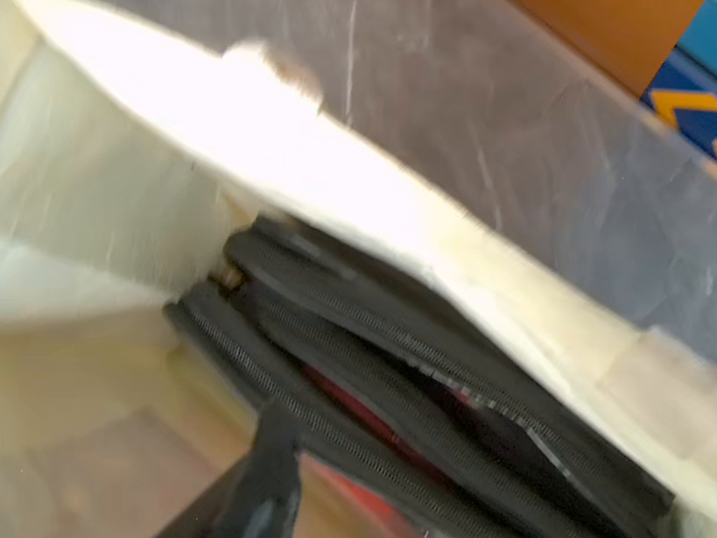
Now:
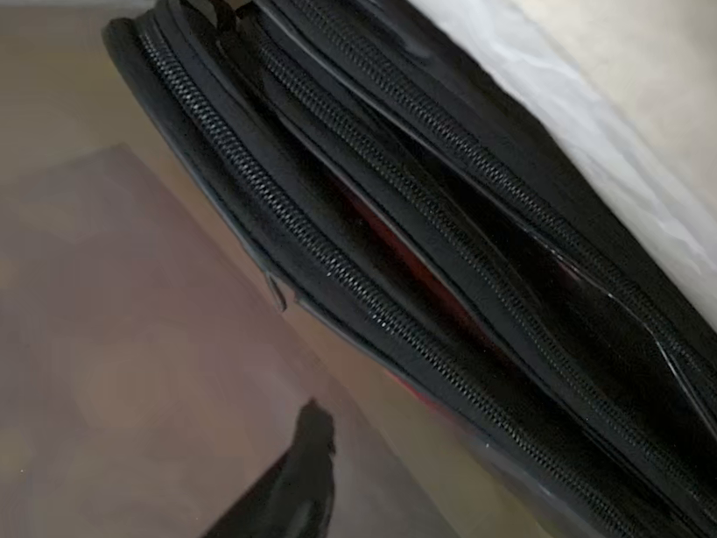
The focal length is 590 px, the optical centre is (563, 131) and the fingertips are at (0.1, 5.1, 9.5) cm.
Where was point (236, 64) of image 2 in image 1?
[245, 309]
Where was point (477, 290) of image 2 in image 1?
[402, 415]
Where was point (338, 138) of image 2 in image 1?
[308, 339]
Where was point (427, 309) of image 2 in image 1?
[370, 434]
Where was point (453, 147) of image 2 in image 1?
[377, 329]
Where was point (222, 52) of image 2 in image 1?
[236, 303]
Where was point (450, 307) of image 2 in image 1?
[385, 433]
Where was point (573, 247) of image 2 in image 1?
[460, 374]
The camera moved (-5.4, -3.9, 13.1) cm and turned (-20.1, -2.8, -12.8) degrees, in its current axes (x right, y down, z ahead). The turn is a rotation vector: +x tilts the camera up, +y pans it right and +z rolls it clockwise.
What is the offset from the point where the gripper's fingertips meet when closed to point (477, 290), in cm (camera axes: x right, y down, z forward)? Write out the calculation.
In image 1: (402, 415)
Lens distortion: small, but non-square pixels can throw off triangulation
Depth ~ 18.6 cm
Right of the camera ~ -2.7 cm
Down from the camera ~ 4.7 cm
Offset = (right, down, depth) - fingertips = (-2.7, 4.7, 18.6) - (0.1, 5.1, 9.5) = (-2.8, -0.4, 9.1) cm
Is that point where the fingertips would close? no
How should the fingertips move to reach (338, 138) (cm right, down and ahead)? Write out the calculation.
In image 1: (308, 339)
Lens distortion: small, but non-square pixels can throw off triangulation
Depth ~ 18.0 cm
Right of the camera = (x - centre x) * depth / focal length = (338 - 563) * 18.0 / 590 = -6.9 cm
Down from the camera = (y - centre y) * depth / focal length = (138 - 131) * 18.0 / 590 = 0.2 cm
Offset = (right, down, depth) - fingertips = (-6.9, 0.2, 18.0) - (0.1, 5.1, 9.5) = (-7.0, -4.9, 8.5) cm
Is that point where the fingertips would close? no
